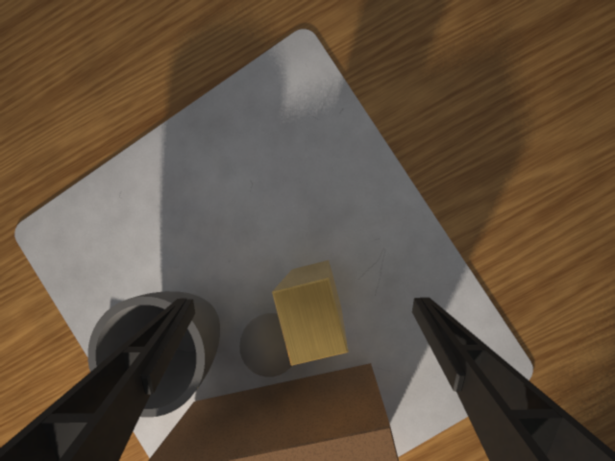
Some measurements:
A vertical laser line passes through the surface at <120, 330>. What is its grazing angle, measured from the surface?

7°

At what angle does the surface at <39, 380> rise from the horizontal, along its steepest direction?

0°

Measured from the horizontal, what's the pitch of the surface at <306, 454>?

0°

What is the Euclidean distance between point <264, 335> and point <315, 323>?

6.5 centimeters

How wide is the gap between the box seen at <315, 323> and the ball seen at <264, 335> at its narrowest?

0.5 centimeters

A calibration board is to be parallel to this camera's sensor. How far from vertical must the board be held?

86°

